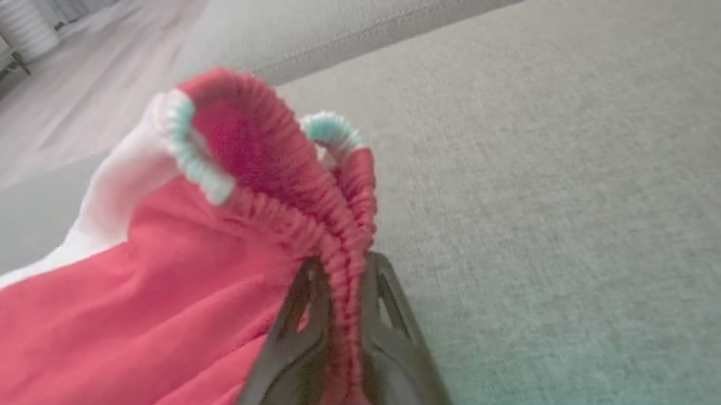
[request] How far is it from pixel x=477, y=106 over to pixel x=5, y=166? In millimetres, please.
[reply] 1936
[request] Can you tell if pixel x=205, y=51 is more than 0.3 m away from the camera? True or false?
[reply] true
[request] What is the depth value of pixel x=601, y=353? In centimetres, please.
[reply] 12.1
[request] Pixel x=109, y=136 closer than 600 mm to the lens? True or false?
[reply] false
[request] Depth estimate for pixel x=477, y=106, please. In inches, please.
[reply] 8.6
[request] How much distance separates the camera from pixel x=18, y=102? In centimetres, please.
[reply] 226.3
